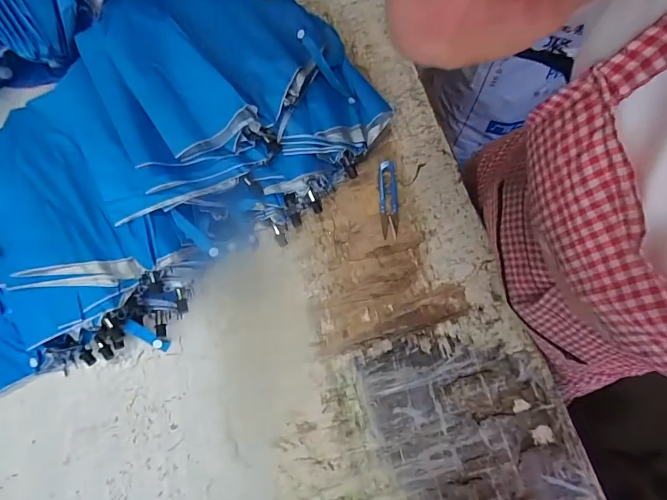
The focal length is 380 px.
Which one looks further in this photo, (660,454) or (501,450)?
(660,454)

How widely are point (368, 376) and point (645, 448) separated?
110.7cm

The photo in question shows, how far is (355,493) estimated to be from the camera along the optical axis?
18.44 inches

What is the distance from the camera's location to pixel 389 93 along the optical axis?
602mm

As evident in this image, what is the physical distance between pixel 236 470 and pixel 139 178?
0.39 meters

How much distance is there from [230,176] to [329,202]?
0.14m

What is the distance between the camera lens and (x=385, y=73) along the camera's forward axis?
2.021 ft

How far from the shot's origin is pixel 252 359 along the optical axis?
514 millimetres

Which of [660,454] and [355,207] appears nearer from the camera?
[355,207]

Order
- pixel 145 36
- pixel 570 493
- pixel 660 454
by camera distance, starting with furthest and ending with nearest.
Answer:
pixel 660 454 > pixel 145 36 > pixel 570 493

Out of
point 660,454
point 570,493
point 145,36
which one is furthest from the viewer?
point 660,454

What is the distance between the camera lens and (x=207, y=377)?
51.0 centimetres

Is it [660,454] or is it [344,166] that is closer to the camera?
[344,166]

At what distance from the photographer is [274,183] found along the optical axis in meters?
0.53

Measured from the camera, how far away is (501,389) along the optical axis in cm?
48.8

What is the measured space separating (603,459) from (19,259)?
1.46 metres

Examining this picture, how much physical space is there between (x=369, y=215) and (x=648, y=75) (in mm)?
370

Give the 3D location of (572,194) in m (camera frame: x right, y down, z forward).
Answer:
(0.163, -0.038, 0.261)

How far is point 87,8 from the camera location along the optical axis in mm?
593

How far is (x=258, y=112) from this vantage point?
0.51m

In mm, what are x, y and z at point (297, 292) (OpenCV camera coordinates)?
(-50, 59, 529)

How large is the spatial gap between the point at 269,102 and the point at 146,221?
22.8 cm

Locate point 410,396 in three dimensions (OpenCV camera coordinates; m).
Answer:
(0.100, 0.190, 0.495)
